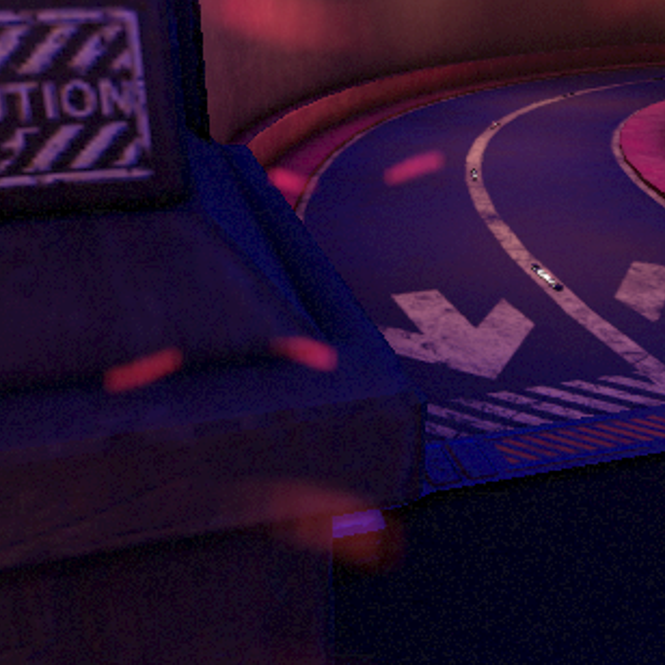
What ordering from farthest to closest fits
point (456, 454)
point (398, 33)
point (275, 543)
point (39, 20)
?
point (398, 33) → point (456, 454) → point (275, 543) → point (39, 20)

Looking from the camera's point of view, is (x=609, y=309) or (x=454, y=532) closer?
(x=454, y=532)

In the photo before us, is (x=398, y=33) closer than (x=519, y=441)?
No

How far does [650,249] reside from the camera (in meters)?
15.3

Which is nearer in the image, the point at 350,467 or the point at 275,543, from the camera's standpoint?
the point at 350,467

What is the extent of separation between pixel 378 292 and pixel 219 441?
11.3 metres

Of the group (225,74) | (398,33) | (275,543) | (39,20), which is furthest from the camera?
(398,33)

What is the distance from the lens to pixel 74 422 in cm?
224

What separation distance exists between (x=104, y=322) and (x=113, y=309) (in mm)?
55

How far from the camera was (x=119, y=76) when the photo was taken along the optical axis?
2.36m

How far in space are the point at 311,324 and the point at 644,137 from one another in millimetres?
26505

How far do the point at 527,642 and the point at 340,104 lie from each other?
26.6 meters

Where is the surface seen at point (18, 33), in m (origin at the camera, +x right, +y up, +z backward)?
(-1.08, 1.03, -2.22)

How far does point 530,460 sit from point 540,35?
4292cm

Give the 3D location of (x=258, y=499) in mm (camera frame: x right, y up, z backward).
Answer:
(-261, -559, -2432)

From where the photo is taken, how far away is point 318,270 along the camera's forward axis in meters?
3.35

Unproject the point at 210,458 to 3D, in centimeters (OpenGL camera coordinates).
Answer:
(-41, -40, -231)

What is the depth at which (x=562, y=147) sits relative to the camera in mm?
24658

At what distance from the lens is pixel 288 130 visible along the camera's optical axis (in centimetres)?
2462

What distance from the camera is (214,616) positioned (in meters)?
2.99

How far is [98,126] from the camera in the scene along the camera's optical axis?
7.93ft

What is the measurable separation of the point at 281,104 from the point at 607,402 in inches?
745

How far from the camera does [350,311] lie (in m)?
2.95
